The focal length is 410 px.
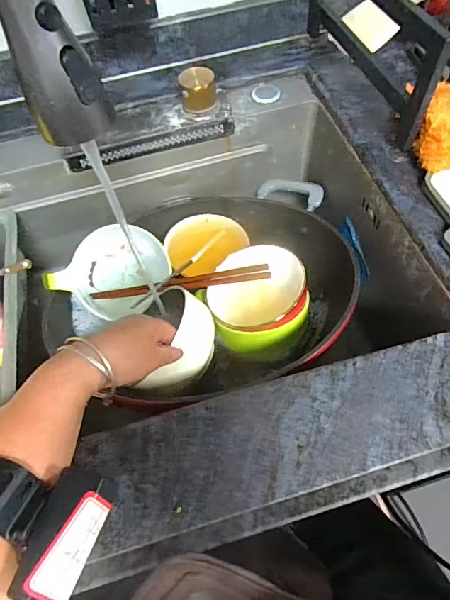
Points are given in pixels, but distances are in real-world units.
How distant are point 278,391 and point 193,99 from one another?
0.385 meters

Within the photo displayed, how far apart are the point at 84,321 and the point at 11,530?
1.002ft

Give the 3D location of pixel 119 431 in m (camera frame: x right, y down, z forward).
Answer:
(-0.084, 0.104, 0.329)

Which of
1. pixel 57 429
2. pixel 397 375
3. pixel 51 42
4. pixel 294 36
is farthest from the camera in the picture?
pixel 294 36

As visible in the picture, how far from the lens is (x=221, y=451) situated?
31.5cm

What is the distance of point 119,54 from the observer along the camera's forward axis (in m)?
0.556

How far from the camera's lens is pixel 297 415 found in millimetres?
323

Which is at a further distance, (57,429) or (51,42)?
(57,429)

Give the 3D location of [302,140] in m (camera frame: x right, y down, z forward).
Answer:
(0.113, -0.233, 0.591)

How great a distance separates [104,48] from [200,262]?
1.023 ft

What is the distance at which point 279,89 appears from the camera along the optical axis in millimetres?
560

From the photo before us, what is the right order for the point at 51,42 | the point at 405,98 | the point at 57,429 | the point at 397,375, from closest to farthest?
1. the point at 51,42
2. the point at 57,429
3. the point at 397,375
4. the point at 405,98

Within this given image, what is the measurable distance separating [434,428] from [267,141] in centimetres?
43.3

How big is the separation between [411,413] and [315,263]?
29.2 cm

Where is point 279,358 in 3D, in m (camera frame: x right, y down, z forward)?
(0.067, 0.072, 0.504)

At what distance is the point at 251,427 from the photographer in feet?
1.056

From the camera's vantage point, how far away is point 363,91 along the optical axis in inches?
20.73

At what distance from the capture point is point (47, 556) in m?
0.232

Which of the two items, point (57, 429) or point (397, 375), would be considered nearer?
point (57, 429)

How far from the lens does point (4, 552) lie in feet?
0.799

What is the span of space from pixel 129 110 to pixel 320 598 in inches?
22.56

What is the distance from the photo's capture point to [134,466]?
313 mm

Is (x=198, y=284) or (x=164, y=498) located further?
(x=198, y=284)
